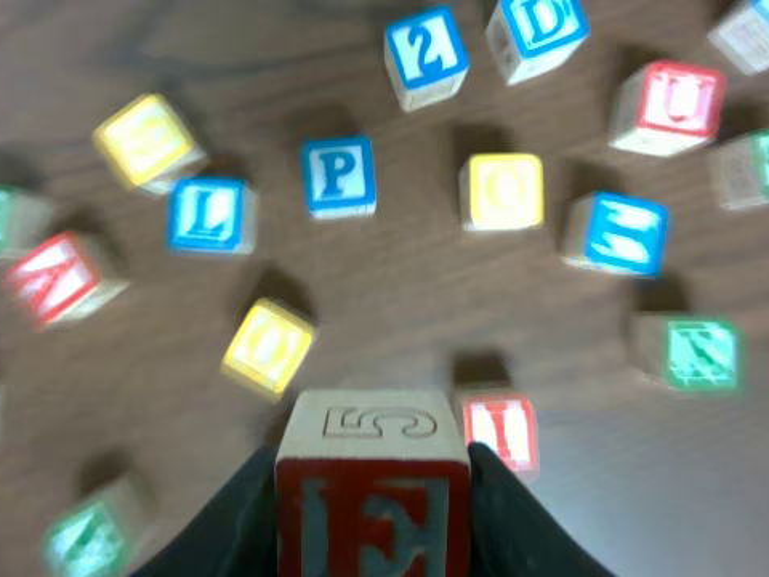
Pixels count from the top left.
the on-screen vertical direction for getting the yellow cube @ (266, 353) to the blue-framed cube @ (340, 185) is up
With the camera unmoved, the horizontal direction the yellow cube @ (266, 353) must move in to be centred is right.
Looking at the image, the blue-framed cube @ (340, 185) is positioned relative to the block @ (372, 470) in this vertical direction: up.
